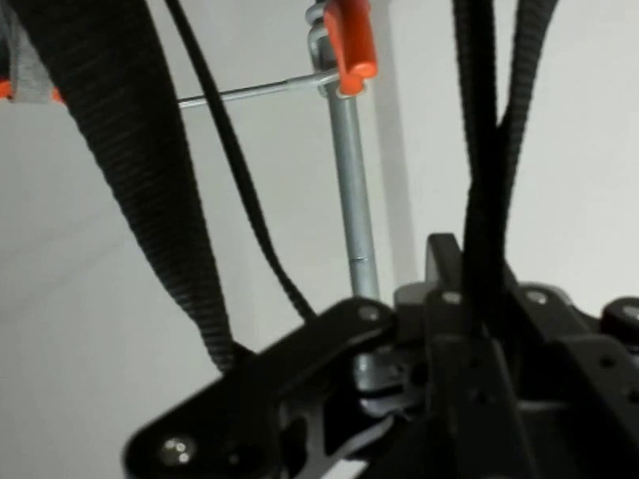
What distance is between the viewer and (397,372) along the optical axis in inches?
4.82

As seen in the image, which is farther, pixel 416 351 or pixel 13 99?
pixel 13 99

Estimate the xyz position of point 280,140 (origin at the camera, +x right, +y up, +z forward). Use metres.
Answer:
(-0.051, 0.131, 0.780)

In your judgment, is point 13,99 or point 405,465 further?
point 13,99

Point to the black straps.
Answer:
(119,109)

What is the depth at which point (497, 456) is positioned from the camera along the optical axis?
0.244 feet

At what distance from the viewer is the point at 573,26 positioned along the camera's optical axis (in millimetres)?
594

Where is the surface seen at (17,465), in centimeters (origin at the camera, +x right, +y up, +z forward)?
(-55.4, -41.6, 113.9)

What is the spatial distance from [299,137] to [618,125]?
37.9 centimetres

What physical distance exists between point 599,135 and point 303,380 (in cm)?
59.2

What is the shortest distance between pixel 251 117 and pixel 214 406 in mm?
728

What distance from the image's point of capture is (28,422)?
1104mm

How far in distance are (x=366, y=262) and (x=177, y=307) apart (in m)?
0.414

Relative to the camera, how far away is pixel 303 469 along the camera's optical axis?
0.107 metres

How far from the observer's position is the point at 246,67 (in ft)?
2.592

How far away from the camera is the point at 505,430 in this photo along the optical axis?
8.0 centimetres

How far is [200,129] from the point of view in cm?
83.7

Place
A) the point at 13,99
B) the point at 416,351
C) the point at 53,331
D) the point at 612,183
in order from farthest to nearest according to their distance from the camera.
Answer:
the point at 53,331
the point at 612,183
the point at 13,99
the point at 416,351
